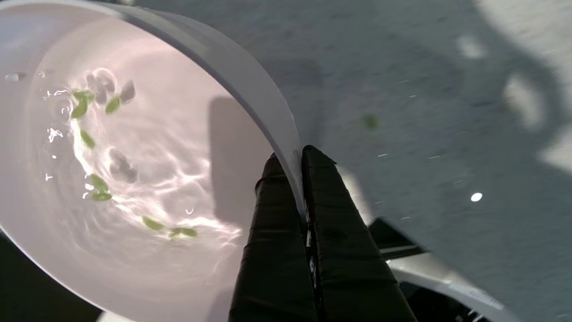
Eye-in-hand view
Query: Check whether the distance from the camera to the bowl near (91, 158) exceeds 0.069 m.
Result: yes
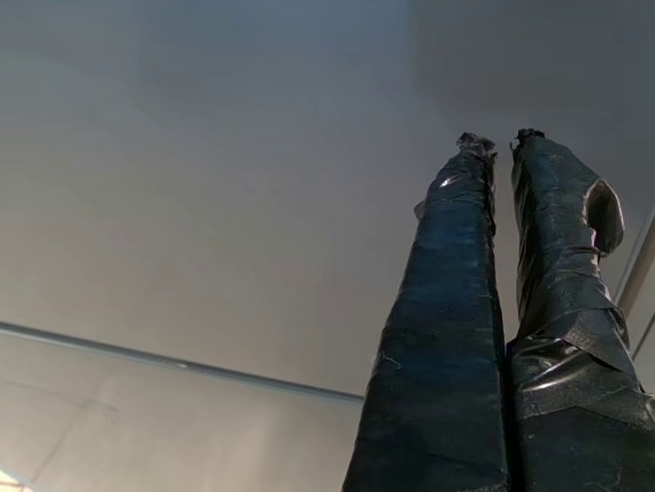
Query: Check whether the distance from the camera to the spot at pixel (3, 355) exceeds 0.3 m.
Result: yes
